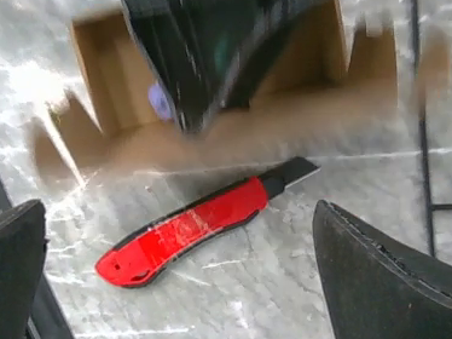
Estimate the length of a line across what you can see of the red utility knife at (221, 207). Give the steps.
True span ~ 18.1 cm
Edges: (105, 279), (303, 158)
Span in the image = sqrt((303 - 105)**2 + (279 - 158)**2) = 232 px
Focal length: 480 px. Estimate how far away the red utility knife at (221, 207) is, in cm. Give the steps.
Depth = focal length * true span / span in the image = 480 * 18.1 / 232 = 37.4 cm
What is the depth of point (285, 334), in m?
0.375
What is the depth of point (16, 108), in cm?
39.9
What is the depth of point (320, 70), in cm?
38.2
